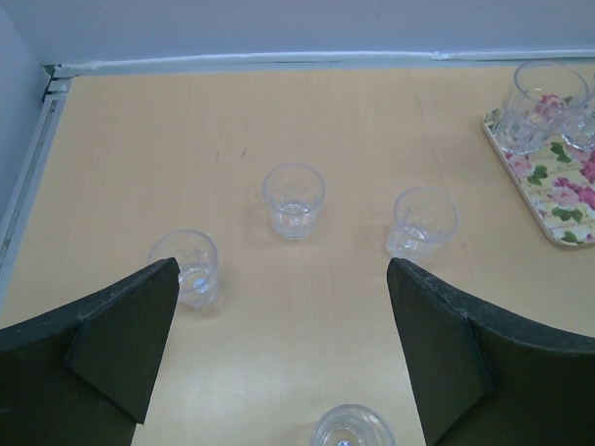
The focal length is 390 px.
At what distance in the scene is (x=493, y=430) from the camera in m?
0.07

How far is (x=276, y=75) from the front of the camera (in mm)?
575

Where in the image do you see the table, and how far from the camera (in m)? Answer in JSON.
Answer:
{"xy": [275, 121], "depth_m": 0.528}

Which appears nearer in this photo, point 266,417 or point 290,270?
point 266,417

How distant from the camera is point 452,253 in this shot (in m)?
0.43

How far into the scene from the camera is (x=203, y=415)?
349 millimetres

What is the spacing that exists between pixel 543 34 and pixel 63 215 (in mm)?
741

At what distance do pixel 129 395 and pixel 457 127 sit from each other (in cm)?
53.3

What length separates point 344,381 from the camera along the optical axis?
36.6 cm

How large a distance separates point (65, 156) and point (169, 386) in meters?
0.33

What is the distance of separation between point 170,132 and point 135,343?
449 mm

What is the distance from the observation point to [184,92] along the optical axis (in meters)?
0.55

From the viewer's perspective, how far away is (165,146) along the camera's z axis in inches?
19.76

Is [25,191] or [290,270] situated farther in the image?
[25,191]

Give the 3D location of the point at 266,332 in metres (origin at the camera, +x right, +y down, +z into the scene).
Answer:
(-0.031, 0.110, 0.387)

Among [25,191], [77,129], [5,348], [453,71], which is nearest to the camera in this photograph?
[5,348]

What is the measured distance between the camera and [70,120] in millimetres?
523

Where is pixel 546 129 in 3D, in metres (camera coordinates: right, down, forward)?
(0.308, -0.116, 0.469)
